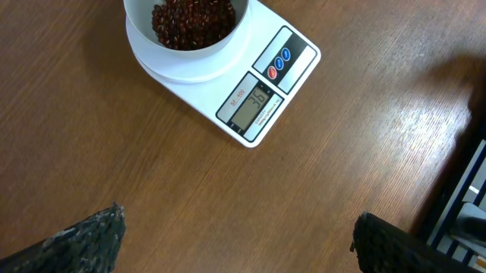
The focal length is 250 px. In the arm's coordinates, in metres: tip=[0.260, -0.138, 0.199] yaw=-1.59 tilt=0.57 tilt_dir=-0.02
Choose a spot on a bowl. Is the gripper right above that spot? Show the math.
Bowl: pixel (137, 17)
Where the gripper would land: (242, 183)
Error right in the image ~ -0.107 m
Error up in the image ~ 0.170 m
Image right, in the arm's axes = (cos(yaw), sin(yaw)) = (cos(-1.59), sin(-1.59)) = (-0.019, -1.000)
Image up, in the arm's axes = (-sin(yaw), cos(yaw)) = (1.000, -0.019)
Move = error right * image right + error up * image up = -0.107 * (-0.019, -1.000) + 0.170 * (1.000, -0.019) = (0.172, 0.104) m
New position = tip + move = (0.260, -0.138) + (0.172, 0.104) = (0.432, -0.034) m
Length of the move = sqrt(0.172**2 + 0.104**2) = 0.201 m
Lined up (within 0.02 m)? 0.201 >= 0.02, so no
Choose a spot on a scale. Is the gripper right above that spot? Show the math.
Scale: pixel (238, 84)
Where the gripper would land: (242, 183)
Error right in the image ~ -0.005 m
Error up in the image ~ 0.118 m
Image right, in the arm's axes = (cos(yaw), sin(yaw)) = (cos(-1.59), sin(-1.59)) = (-0.019, -1.000)
Image up, in the arm's axes = (-sin(yaw), cos(yaw)) = (1.000, -0.019)
Move = error right * image right + error up * image up = -0.005 * (-0.019, -1.000) + 0.118 * (1.000, -0.019) = (0.118, 0.003) m
New position = tip + move = (0.260, -0.138) + (0.118, 0.003) = (0.378, -0.135) m
Length of the move = sqrt(0.118**2 + 0.003**2) = 0.118 m
Lined up (within 0.02 m)? 0.118 >= 0.02, so no
